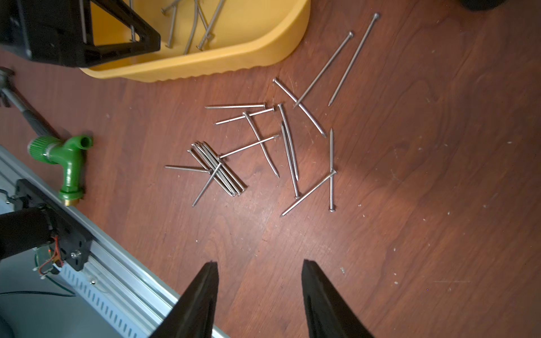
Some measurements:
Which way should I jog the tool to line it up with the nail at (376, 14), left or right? Right.
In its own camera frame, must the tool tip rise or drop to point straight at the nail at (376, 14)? Up.
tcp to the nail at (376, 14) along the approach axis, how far 0.132 m.
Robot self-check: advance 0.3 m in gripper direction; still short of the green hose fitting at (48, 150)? Nope.
